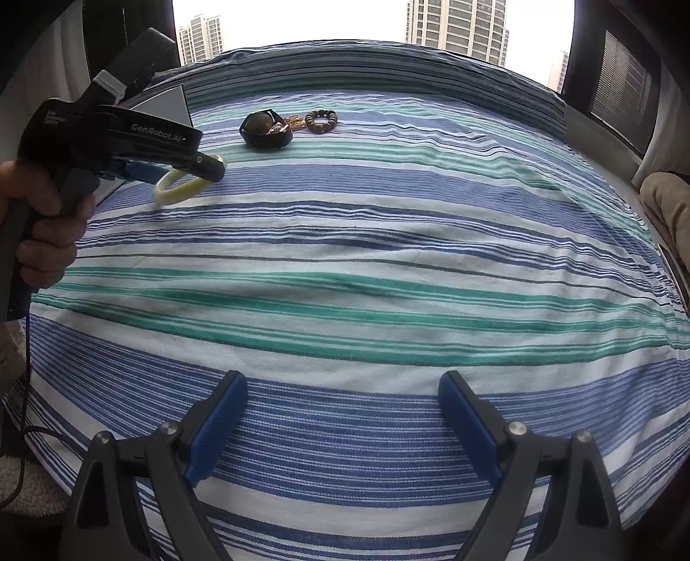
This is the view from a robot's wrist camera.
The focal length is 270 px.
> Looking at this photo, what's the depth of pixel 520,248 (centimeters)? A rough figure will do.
17 centimeters
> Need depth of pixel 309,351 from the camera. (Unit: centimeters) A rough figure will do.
12 centimeters
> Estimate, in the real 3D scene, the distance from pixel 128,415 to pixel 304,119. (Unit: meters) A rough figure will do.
0.40 meters
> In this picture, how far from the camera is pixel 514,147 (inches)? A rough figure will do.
12 inches
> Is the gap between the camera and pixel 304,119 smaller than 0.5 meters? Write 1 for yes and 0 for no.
1
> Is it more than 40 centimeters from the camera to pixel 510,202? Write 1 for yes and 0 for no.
0
